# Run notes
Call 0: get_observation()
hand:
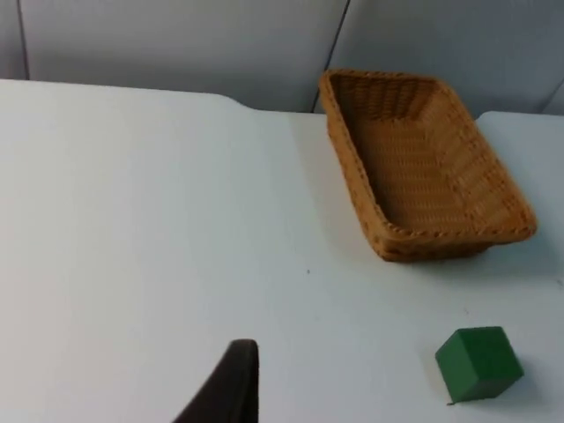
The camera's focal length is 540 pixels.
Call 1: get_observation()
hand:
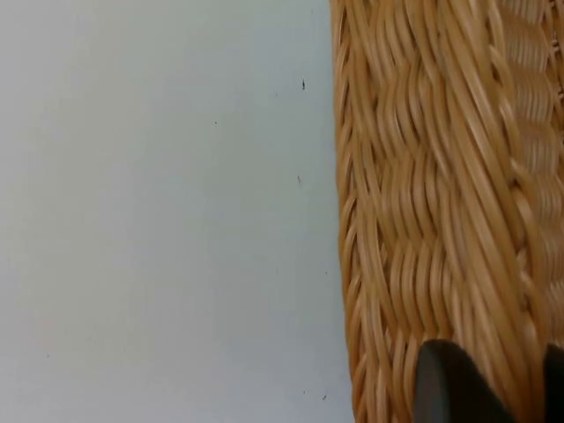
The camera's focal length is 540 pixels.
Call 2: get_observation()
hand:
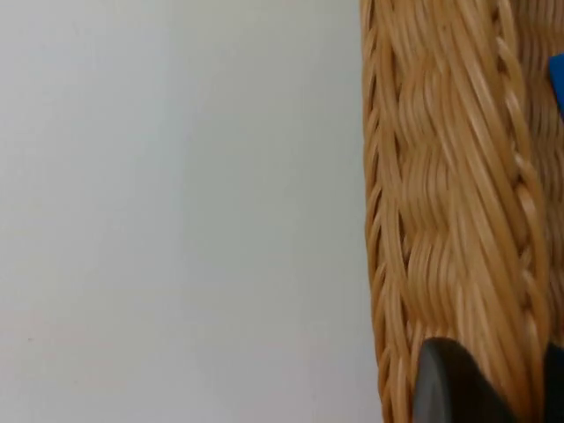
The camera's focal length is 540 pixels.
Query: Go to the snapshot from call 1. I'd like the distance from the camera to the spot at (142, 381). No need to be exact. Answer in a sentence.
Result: The spot at (142, 381) lies at roughly 9 inches from the camera.
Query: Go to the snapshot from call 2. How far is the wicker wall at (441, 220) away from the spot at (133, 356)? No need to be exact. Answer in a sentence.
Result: The segment joining the wicker wall at (441, 220) and the spot at (133, 356) has a length of 4 inches.
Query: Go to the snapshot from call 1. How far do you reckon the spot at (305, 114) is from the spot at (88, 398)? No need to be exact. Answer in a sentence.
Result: The direct distance between the spot at (305, 114) and the spot at (88, 398) works out to 7 inches.
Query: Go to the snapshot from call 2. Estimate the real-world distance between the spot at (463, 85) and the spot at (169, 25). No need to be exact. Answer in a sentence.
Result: From the spot at (463, 85) to the spot at (169, 25) it is 5 inches.
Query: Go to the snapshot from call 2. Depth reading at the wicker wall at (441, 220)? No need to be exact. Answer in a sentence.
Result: Relative to the camera, the wicker wall at (441, 220) sits at a depth of 5 inches.
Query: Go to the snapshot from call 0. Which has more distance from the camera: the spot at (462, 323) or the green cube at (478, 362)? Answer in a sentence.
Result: Ranking the green cube at (478, 362) and the spot at (462, 323) by depth, the farther comes out as the spot at (462, 323).
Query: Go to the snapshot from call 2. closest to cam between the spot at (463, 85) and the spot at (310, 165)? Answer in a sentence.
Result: Measured from the camera, the closer of the spot at (463, 85) and the spot at (310, 165) is the spot at (463, 85).
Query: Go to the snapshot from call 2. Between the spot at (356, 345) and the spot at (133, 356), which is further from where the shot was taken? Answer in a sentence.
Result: Of the spot at (133, 356) and the spot at (356, 345), the one sitting further away is the spot at (356, 345).
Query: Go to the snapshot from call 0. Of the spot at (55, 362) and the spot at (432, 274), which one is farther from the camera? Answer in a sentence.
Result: Of the spot at (432, 274) and the spot at (55, 362), the more remote from the camera is the spot at (432, 274).
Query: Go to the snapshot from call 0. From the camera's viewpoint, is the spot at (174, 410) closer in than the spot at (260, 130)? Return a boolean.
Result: True
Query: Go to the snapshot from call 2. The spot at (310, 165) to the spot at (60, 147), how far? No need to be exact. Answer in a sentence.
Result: The distance from the spot at (310, 165) to the spot at (60, 147) is 3 inches.
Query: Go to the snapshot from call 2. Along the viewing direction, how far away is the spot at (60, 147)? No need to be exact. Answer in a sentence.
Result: From where the picture was taken, the spot at (60, 147) is about 7 inches away.
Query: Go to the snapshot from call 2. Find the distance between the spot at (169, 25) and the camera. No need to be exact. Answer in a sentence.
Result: From where the picture was taken, the spot at (169, 25) is about 8 inches away.
